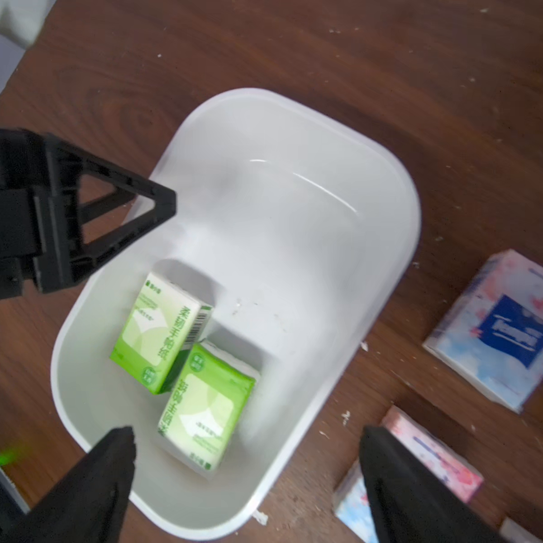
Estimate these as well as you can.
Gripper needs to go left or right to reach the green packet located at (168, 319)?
left
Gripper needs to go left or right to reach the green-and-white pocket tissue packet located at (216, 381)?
left
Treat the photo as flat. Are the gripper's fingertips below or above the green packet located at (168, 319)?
below
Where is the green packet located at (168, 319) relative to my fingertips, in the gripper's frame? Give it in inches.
left 2.2 in, then down 1.8 in, then forward 5.1 in
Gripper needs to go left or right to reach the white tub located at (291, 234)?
right
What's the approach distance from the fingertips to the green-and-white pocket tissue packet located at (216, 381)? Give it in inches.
about 4.0 in
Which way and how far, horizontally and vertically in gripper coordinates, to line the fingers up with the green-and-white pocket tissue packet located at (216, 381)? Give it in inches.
left 0.7 in, then down 2.9 in
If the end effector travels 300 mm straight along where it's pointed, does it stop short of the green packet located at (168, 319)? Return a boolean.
false
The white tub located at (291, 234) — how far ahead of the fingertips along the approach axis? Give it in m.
about 0.172 m
